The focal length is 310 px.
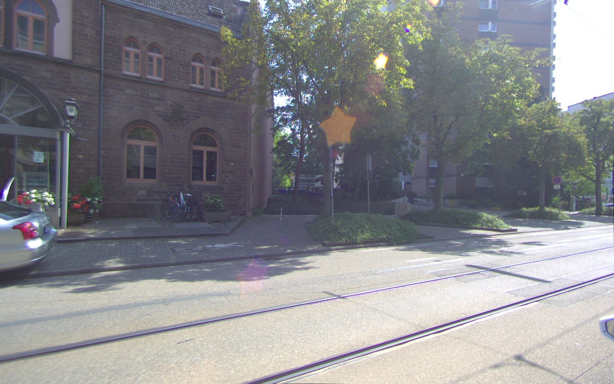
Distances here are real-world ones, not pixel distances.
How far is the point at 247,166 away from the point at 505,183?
126 feet

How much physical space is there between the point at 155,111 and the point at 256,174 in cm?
893

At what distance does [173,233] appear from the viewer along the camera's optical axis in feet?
31.1

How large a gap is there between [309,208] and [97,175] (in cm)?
1113

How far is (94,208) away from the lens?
10.7 metres

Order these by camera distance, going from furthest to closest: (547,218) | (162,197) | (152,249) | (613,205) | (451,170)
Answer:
1. (451,170)
2. (613,205)
3. (547,218)
4. (162,197)
5. (152,249)

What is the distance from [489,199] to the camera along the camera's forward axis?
3722 cm

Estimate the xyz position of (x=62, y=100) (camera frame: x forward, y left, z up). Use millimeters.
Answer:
(10933, 8568, 3134)

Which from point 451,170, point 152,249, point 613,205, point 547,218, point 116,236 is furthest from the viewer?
point 451,170

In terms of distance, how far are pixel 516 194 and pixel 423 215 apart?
24.9 metres

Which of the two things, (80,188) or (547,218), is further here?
(547,218)

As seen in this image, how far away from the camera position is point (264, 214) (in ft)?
57.1

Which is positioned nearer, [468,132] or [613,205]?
[468,132]

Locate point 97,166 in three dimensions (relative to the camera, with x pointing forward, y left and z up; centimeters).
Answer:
(1168, 787, 98)

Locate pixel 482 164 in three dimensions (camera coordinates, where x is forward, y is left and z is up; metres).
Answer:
(40.91, -22.55, 3.67)

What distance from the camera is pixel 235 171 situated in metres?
14.6

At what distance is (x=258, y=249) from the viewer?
8484mm

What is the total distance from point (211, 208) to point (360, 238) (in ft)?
19.5

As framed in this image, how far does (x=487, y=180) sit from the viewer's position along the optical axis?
135 ft

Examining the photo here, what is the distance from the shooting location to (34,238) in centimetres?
547

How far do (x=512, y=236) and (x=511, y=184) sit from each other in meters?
27.4

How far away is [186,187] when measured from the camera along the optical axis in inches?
529
